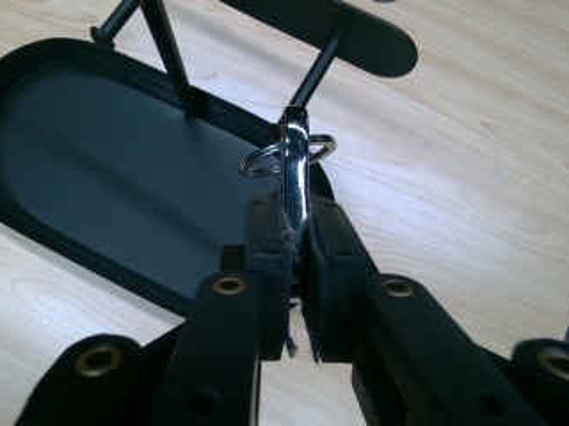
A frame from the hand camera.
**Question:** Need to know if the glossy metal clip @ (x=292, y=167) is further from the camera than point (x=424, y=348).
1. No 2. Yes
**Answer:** 2

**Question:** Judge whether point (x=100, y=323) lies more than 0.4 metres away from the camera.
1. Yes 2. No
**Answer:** 2

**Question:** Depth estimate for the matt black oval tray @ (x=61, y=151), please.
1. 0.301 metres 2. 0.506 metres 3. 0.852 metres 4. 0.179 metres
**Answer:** 1

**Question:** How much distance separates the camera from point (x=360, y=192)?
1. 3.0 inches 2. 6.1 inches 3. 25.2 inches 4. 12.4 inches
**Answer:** 4

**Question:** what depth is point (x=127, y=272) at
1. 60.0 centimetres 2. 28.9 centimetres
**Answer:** 2

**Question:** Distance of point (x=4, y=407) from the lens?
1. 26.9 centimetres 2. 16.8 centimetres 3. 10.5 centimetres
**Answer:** 1

